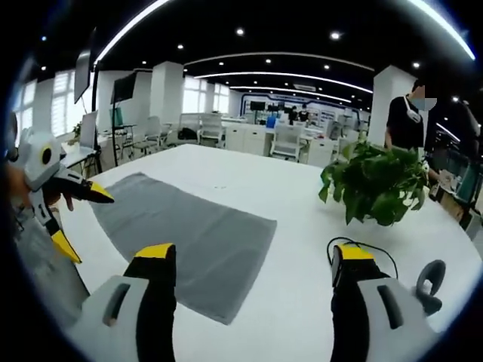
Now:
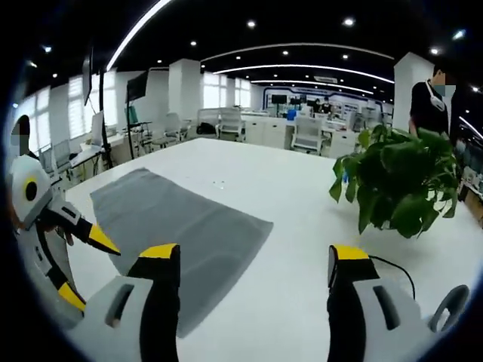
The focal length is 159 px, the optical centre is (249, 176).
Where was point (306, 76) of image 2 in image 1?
[286, 84]
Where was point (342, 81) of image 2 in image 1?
[320, 89]
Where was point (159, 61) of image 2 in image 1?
[144, 62]
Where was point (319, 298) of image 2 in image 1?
[325, 274]
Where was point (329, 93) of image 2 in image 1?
[306, 101]
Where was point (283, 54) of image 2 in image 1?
[266, 62]
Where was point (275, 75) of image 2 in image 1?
[255, 82]
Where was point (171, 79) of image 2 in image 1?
[154, 81]
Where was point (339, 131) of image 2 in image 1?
[317, 139]
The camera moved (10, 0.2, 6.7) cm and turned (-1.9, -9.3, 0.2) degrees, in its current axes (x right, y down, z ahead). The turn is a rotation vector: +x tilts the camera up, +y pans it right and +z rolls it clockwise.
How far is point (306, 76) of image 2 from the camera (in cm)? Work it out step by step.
Match in image 1: (286, 84)
Lens distortion: too large to triangulate
Depth by eye ≈ 517.4 cm
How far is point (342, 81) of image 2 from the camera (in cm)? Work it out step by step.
Match in image 1: (320, 89)
Lens distortion: too large to triangulate
Depth by eye ≈ 459.5 cm
